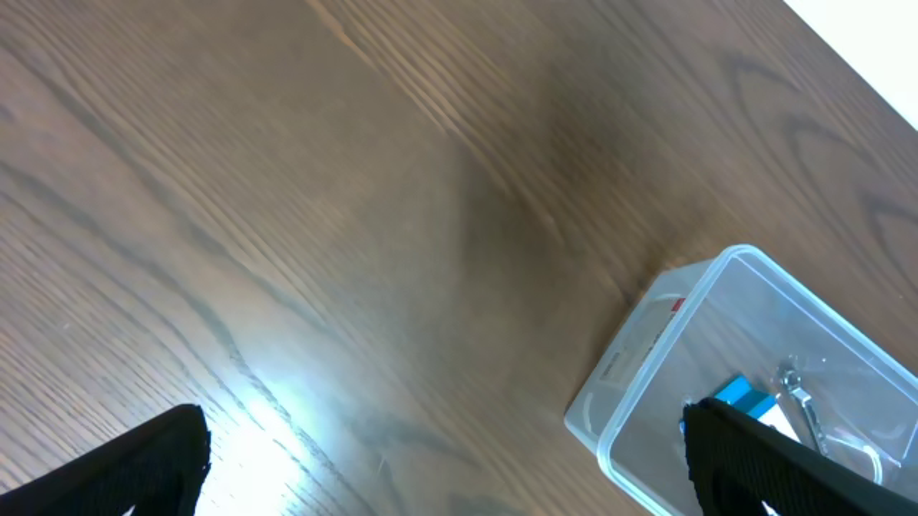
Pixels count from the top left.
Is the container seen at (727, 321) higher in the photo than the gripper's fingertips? yes
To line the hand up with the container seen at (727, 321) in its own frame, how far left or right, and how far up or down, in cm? right: 23.8cm, then down: 16.2cm
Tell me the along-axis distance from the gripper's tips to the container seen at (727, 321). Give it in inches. 11.0in
